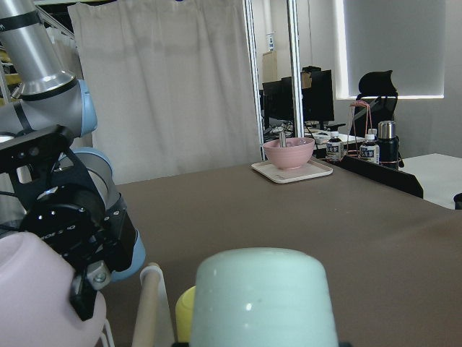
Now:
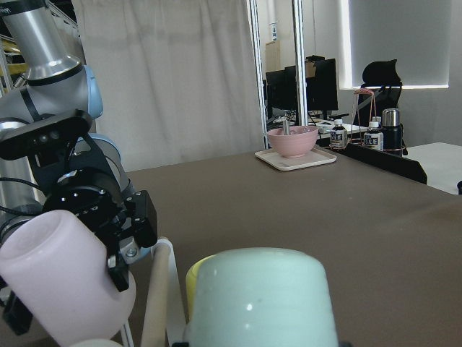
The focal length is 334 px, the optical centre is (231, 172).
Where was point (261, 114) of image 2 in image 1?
[258, 125]
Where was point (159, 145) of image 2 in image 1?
[156, 156]
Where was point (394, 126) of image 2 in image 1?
[390, 138]
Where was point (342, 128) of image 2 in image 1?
[338, 140]
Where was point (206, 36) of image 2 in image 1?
[202, 48]
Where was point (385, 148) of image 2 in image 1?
[381, 160]
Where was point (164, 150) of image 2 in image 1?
[160, 161]
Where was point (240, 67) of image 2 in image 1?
[236, 78]
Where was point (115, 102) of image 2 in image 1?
[111, 113]
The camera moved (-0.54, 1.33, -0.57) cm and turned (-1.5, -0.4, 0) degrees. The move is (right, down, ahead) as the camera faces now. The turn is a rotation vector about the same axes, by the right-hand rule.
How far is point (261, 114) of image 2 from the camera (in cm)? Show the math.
Same point in image 1: (258, 125)
Lens distortion: small
Corrected for the turn = (258, 125) rotated by (1.5, 0.4, 0) degrees = (260, 116)
Shift in y = 116 - 114 = 2 px, too small to triangulate
Depth ≈ 202.8 cm
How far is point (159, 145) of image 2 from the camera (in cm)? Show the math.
Same point in image 1: (156, 156)
Lens distortion: small
Corrected for the turn = (156, 156) rotated by (1.5, 0.4, 0) degrees = (158, 147)
Shift in y = 147 - 145 = 2 px, too small to triangulate
Depth ≈ 195.1 cm
